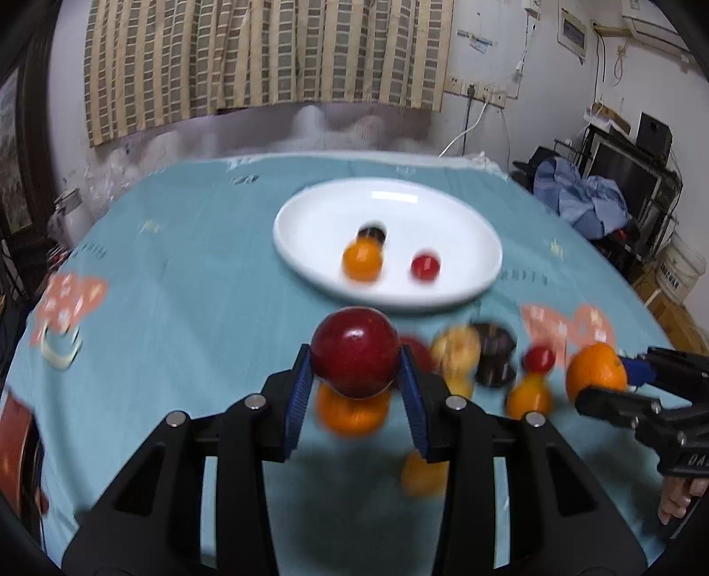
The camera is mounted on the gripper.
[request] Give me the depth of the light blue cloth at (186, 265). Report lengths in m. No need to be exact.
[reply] about 0.26 m
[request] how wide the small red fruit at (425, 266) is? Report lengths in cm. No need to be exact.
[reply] about 3 cm
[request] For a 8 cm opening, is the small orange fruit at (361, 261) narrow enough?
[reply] yes
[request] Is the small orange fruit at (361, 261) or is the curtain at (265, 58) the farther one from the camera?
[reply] the curtain
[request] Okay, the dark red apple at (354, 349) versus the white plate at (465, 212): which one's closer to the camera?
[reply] the dark red apple
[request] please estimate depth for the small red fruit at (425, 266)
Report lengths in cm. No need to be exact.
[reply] about 25 cm
